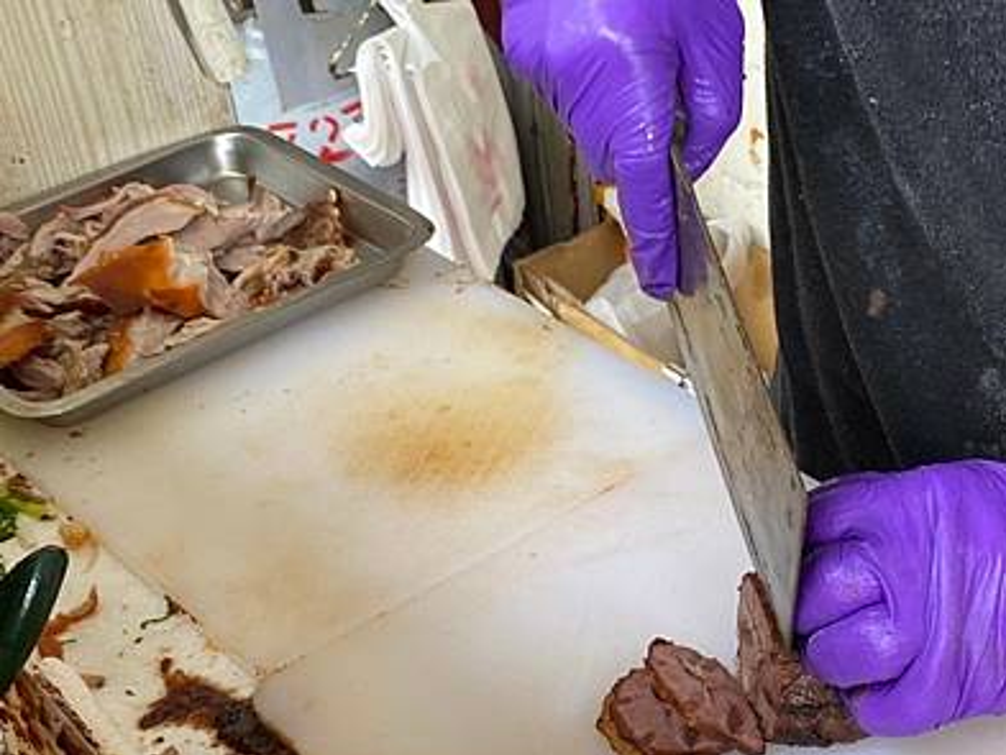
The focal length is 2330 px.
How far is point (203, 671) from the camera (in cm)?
86.7
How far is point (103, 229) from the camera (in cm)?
106.1
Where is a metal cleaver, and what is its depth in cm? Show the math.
Pixel: (738, 410)
Opposite edges: (677, 149), (789, 641)
Apparent size = sqrt((789 - 677)**2 + (641 - 149)**2) = 505 px
Real size ~ 16.9 cm
Distance from the camera = focal length * real size / apparent size = 2330 * 16.9 / 505 = 78.0 cm
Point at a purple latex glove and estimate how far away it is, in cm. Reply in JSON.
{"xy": [986, 589], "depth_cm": 80.0}
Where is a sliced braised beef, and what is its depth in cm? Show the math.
Pixel: (723, 699)
Opposite edges: (597, 723), (833, 689)
Apparent size = sqrt((833 - 597)**2 + (723 - 689)**2) = 238 px
Real size ~ 8.4 cm
Distance from the camera = focal length * real size / apparent size = 2330 * 8.4 / 238 = 82.2 cm
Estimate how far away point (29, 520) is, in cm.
94.0
